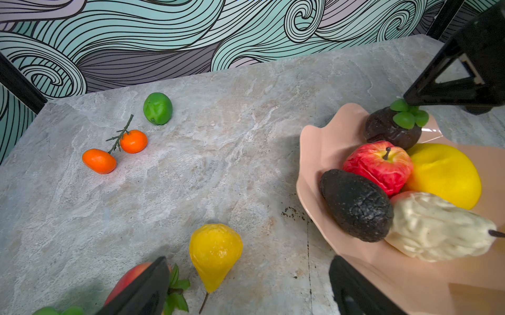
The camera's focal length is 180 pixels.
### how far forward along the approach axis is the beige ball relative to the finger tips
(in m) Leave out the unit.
0.051

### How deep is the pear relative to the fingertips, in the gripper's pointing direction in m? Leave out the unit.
0.058

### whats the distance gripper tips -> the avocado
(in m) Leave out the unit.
0.132

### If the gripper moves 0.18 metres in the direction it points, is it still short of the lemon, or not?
no

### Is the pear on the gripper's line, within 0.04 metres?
no

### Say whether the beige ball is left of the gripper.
no

